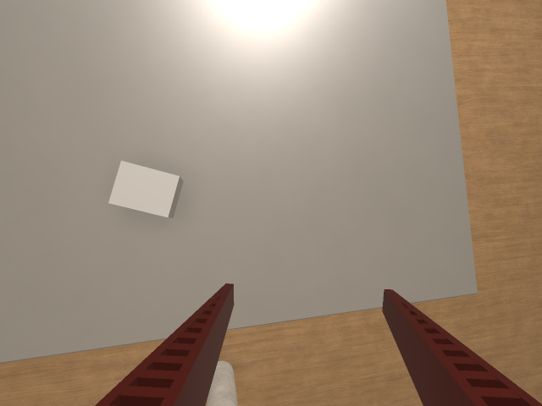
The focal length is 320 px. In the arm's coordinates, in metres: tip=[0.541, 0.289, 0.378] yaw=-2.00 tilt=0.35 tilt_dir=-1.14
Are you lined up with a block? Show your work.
Block: pixel (146, 189)
Where the gripper would land: (246, 246)
Gap right in the picture ≈ -0.133 m
Gap up in the picture ≈ 0.073 m
Picture right, in the arm's axes = (cos(yaw), sin(yaw)) = (cos(-2.00), sin(-2.00)) = (-0.416, -0.909)
Picture up, in the arm's axes = (-sin(yaw), cos(yaw)) = (0.909, -0.416)
Move = gap right * picture right + gap up * picture up = -0.133 * (-0.416, -0.909) + 0.073 * (0.909, -0.416) = (0.122, 0.091) m
Goal = tip + move = (0.541, 0.289) + (0.122, 0.091) = (0.663, 0.380) m
Length of the move = sqrt(0.122^2 + 0.091^2) = 0.152 m
Lined up (within 0.02 m)? 0.152 >= 0.02, so no
